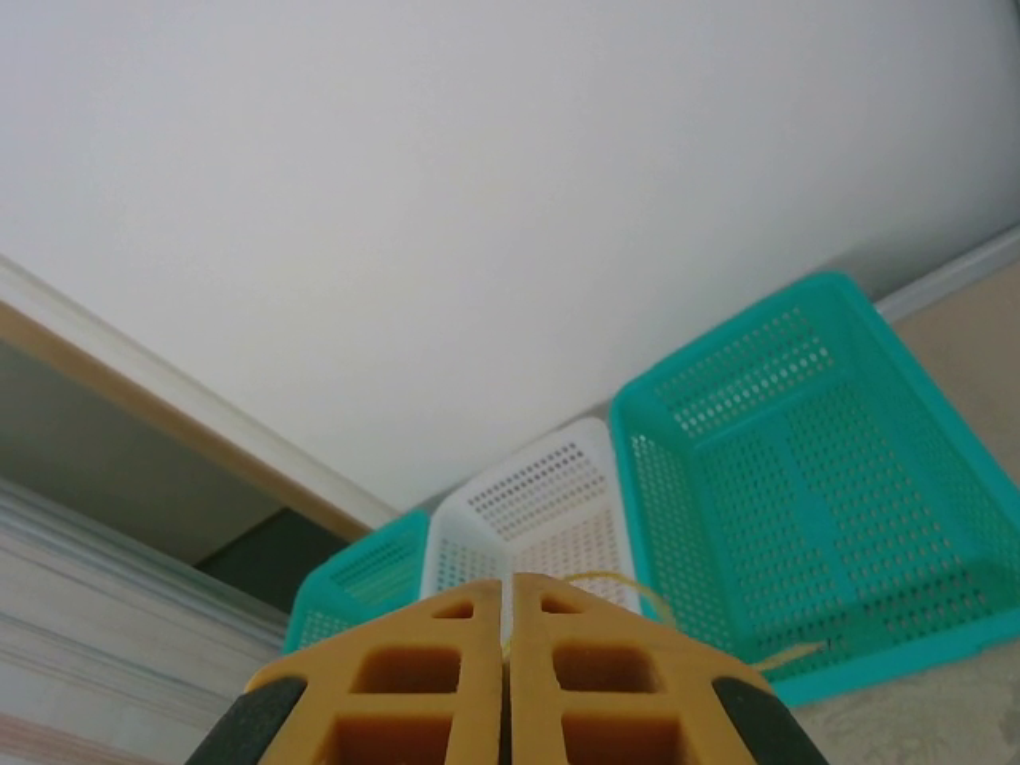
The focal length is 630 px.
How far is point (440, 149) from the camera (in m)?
0.613
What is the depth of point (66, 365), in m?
0.796
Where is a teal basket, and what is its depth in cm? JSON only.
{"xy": [813, 498], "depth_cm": 56.9}
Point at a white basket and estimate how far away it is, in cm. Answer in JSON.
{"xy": [544, 513], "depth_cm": 76.6}
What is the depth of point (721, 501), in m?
0.634
